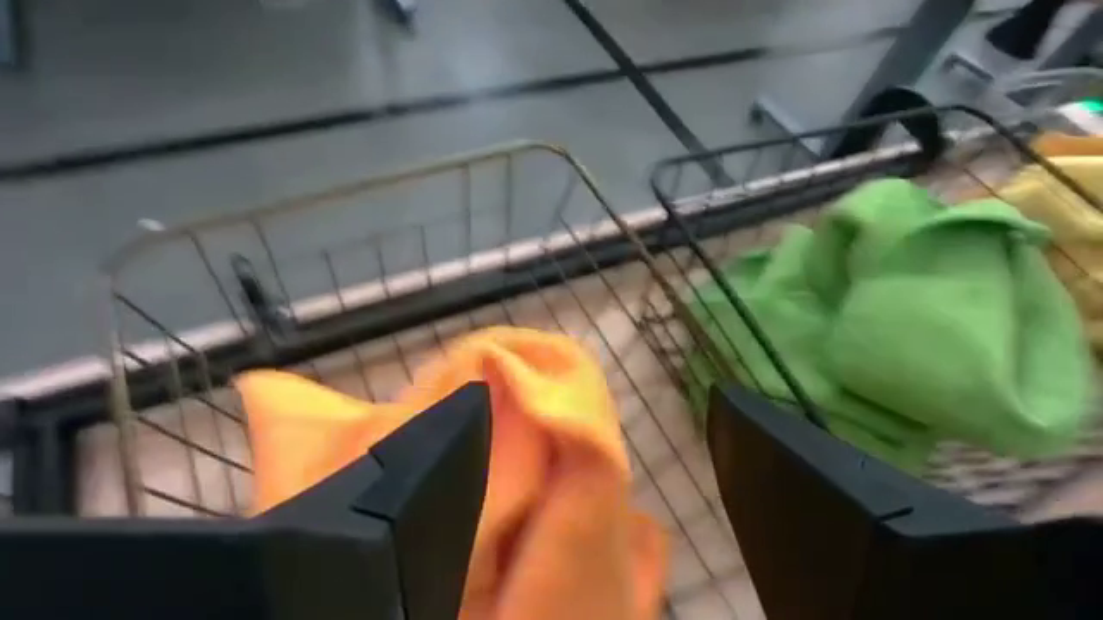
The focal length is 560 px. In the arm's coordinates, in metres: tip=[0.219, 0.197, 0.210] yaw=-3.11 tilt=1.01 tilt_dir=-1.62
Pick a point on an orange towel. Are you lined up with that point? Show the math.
Orange towel: at (569, 557)
Going straight down, the gripper lands at: (541, 573)
Error right in the picture ≈ 0.010 m
Error up in the picture ≈ 0.005 m
Picture right, in the arm's axes = (cos(yaw), sin(yaw)) = (cos(-3.11), sin(-3.11)) = (-1.000, -0.032)
Picture up, in the arm's axes = (-sin(yaw), cos(yaw)) = (0.032, -1.000)
Move = error right * picture right + error up * picture up = 0.010 * (-1.000, -0.032) + 0.005 * (0.032, -1.000) = (-0.010, -0.005) m
Goal = tip + move = (0.219, 0.197) + (-0.010, -0.005) = (0.209, 0.192) m
Distance to move = sqrt((-0.010)^2 + (-0.005)^2) = 0.011 m
Lined up (within 0.02 m)? 0.011 < 0.02, so yes
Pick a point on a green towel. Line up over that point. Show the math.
Green towel: at (909, 302)
Going straight down, the gripper lands at: (541, 573)
Error right in the picture ≈ 0.181 m
Error up in the picture ≈ 0.123 m
Picture right, in the arm's axes = (cos(yaw), sin(yaw)) = (cos(-3.11), sin(-3.11)) = (-1.000, -0.032)
Picture up, in the arm's axes = (-sin(yaw), cos(yaw)) = (0.032, -1.000)
Move = error right * picture right + error up * picture up = 0.181 * (-1.000, -0.032) + 0.123 * (0.032, -1.000) = (-0.177, -0.129) m
Goal = tip + move = (0.219, 0.197) + (-0.177, -0.129) = (0.042, 0.068) m
Distance to move = sqrt((-0.177)^2 + (-0.129)^2) = 0.219 m
Lined up to begin with (within 0.02 m)? 0.219 >= 0.02, so no
